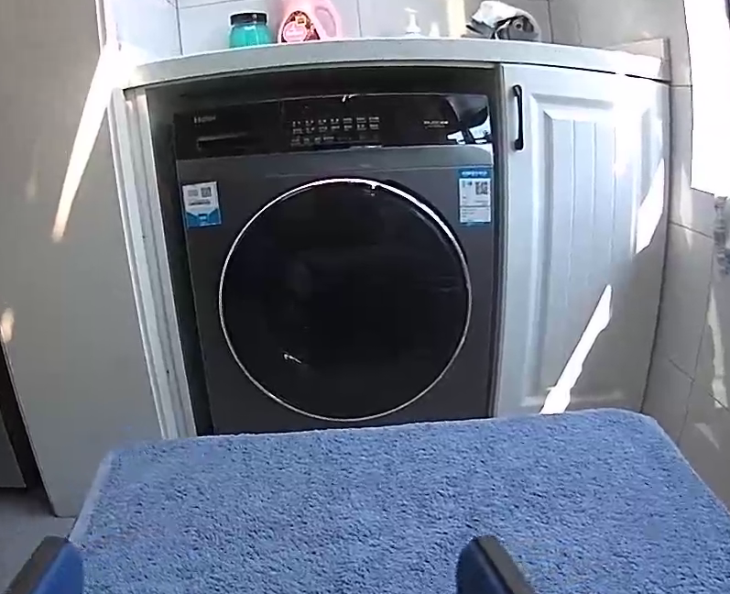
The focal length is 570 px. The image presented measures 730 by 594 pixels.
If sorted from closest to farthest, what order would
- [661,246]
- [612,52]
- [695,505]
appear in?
[695,505] < [612,52] < [661,246]

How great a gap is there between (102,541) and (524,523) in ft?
1.17

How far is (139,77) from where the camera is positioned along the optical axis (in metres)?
0.95

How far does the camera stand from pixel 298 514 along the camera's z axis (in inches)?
17.42

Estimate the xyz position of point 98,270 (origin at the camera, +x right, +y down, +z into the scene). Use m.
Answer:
(-0.487, -0.060, 0.959)

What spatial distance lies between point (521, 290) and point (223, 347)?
62.6 centimetres

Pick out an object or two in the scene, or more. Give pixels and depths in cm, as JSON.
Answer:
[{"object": "white cabinet door", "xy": [581, 246], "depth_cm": 114.2}, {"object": "blue towel", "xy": [371, 495], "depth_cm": 46.8}, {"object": "dark washing machine", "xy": [342, 294], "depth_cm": 106.9}]

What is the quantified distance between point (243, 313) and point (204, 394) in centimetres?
22.7

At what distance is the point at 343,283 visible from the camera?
1065mm

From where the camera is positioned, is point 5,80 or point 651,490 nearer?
point 651,490

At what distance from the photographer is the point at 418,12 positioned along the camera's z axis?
1.54m

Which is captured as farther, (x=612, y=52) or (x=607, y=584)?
(x=612, y=52)

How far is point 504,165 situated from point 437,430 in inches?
26.47

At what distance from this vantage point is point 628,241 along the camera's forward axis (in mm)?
1147

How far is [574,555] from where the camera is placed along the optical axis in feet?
1.27

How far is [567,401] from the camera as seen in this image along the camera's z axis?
1252 mm

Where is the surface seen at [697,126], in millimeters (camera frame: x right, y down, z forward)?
(709, -382, 1003)

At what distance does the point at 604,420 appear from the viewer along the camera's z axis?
0.58 m
